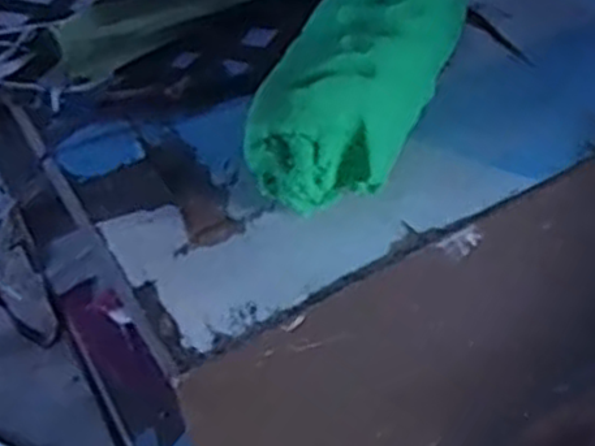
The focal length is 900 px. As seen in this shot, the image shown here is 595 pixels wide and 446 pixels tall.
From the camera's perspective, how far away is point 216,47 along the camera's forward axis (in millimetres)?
616

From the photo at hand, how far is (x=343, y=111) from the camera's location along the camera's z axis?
1.496 feet

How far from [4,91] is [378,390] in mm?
293

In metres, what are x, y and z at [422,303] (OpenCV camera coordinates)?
(0.071, 0.045, 0.502)

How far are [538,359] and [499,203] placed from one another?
0.610 feet

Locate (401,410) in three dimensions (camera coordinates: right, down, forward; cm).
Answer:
(6.6, 11.7, 56.4)

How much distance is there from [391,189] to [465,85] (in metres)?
0.103

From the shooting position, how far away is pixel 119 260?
485mm

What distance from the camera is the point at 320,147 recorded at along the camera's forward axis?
0.436 meters

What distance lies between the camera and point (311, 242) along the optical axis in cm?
48.4

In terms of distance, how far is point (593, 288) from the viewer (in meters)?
0.613

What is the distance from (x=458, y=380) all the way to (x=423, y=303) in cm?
10.5

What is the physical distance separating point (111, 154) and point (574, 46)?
0.310m

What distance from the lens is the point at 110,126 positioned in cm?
56.4

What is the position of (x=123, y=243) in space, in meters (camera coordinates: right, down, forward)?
(-0.091, 0.010, 0.493)

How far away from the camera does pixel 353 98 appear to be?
460 mm

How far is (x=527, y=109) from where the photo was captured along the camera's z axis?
53.5 cm
